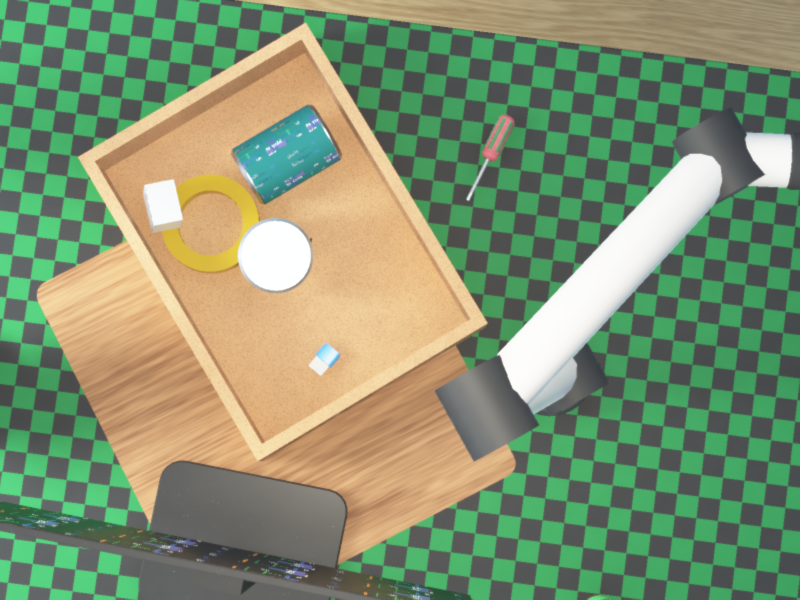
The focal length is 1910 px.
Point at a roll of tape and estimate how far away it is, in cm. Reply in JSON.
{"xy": [200, 189], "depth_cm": 221.1}
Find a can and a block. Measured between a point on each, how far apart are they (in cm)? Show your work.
Can: pixel (275, 255), depth ≈ 215.7 cm
Block: pixel (162, 206), depth ≈ 216.1 cm
Offset across the image ≈ 13.9 cm
Depth offset = 216.1 - 215.7 = 0.4 cm
Total distance = sqrt(offset across the image^2 + depth offset^2) = sqrt(13.9^2 + 0.4^2) = 13.9 cm
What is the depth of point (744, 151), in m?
1.98
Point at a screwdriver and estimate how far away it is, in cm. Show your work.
Location: (494, 145)
Opposite edges: (467, 200), (509, 116)
Apparent size = sqrt((509 - 467)^2 + (200 - 116)^2) = 94 px
True size ≈ 10.9 cm
Distance from the camera = focal length * true size / apparent size = 1910 * 10.9 / 94 = 221.5 cm
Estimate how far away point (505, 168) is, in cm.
223.9
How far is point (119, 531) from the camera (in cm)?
198.5
